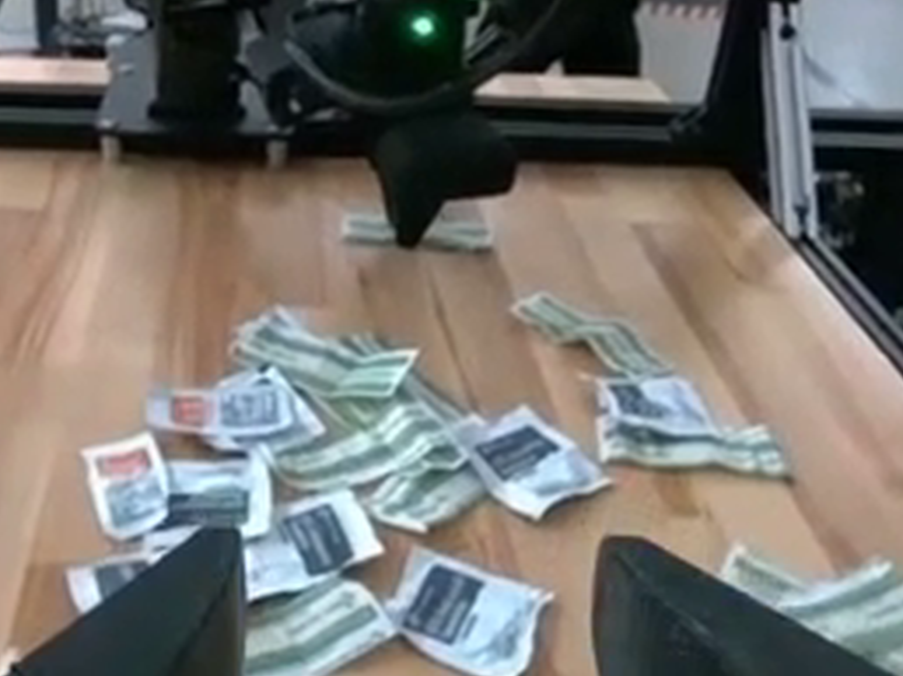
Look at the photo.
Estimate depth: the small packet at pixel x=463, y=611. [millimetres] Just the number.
404
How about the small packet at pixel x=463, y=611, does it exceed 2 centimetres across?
yes
